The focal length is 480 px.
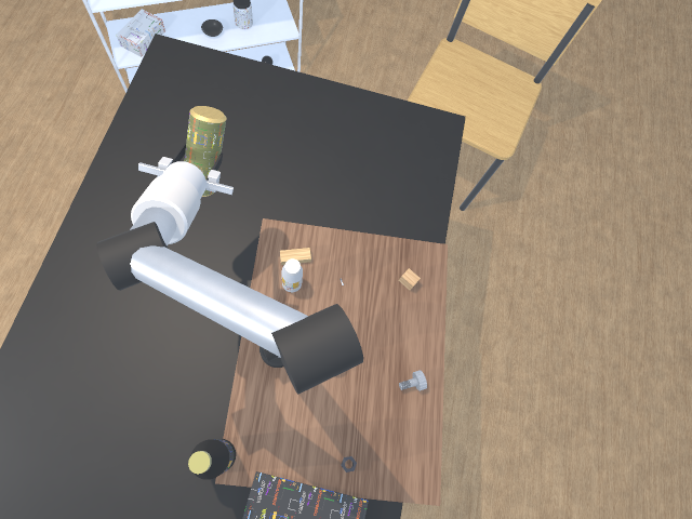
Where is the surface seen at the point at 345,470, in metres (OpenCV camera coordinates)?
(-0.001, 0.400, 0.907)

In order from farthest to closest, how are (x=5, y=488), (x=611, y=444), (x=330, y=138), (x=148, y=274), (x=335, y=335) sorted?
(x=611, y=444) > (x=330, y=138) > (x=5, y=488) > (x=148, y=274) > (x=335, y=335)

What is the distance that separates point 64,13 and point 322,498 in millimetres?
2505

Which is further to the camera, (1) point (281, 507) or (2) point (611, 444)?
(2) point (611, 444)

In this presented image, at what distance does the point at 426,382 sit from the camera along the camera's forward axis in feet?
3.15

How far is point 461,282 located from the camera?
6.744ft

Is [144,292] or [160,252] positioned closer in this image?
[160,252]

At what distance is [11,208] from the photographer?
76.21 inches

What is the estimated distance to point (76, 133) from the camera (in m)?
2.08

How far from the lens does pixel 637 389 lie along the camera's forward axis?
6.512 ft

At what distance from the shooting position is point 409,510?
5.671 feet

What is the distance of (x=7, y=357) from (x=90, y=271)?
215 mm

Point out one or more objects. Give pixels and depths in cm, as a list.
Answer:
- can (204, 138): 71.2 cm
- block (295, 253): 103.6 cm
- bottle (292, 276): 94.3 cm

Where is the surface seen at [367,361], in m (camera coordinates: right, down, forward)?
(0.044, 0.212, 0.995)

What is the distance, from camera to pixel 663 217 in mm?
2293

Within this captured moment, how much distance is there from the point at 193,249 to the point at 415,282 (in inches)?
19.12

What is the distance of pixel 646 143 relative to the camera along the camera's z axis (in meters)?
2.44

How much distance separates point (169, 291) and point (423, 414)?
0.66 metres
